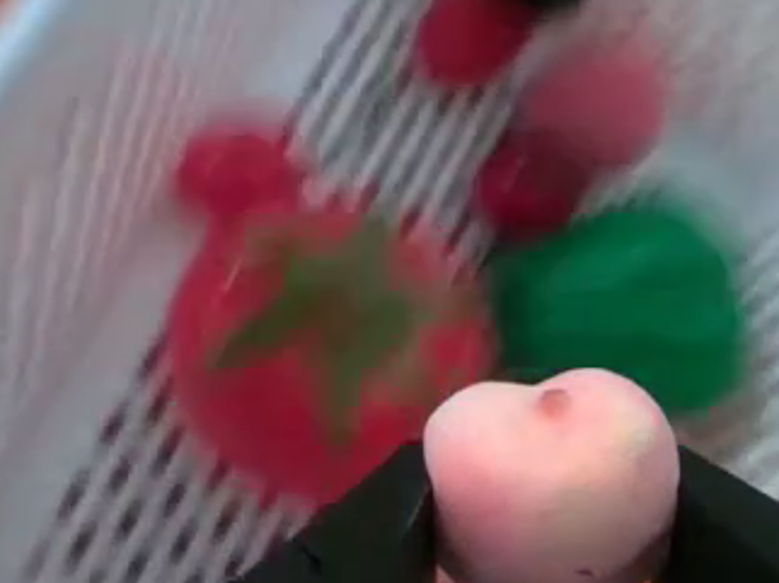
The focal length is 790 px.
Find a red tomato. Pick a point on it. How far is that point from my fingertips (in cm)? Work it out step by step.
Where the fingertips would meet: at (554, 482), depth ≈ 11.0 cm
Red tomato: at (252, 402), depth ≈ 12.4 cm
Ahead = object depth - fingertip depth = 12.4 - 11.0 = 1.4 cm
Right of the fingertips ≈ -4.6 cm
Down from the fingertips ≈ -1.0 cm
Total distance = √(ahead² + right² + down²) = √(1.4² + (-4.6)² + (-1.0)²) = 4.9 cm
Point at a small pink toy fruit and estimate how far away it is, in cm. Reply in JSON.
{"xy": [555, 460], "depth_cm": 9.1}
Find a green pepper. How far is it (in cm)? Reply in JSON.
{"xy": [613, 293], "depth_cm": 16.3}
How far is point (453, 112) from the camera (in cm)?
18.8
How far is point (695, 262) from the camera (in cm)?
16.6
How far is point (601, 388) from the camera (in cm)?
9.8
